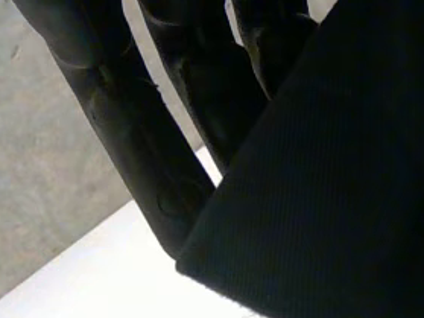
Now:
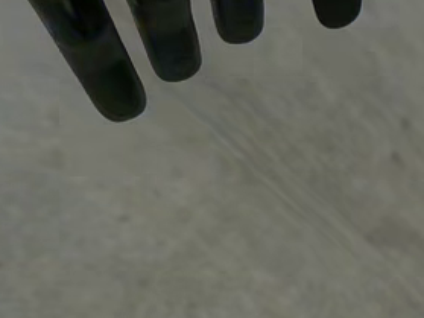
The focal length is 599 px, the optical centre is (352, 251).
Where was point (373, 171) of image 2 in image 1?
out of view
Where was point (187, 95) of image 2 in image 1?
out of view
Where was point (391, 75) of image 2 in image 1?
out of view
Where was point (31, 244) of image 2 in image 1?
out of view
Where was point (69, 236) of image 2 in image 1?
out of view
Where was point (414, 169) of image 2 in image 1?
out of view
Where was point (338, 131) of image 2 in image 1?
out of view
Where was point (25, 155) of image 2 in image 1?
out of view
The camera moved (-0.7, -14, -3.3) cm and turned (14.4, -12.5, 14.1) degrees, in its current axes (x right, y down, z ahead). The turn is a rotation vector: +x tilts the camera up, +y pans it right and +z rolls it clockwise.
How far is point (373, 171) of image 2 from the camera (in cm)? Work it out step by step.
Same point in image 1: out of view, so can't triangulate
Depth by eye ≈ 64.9 cm
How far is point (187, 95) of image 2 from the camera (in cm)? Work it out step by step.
Same point in image 1: out of view, so can't triangulate
Depth by eye ≈ 60.6 cm
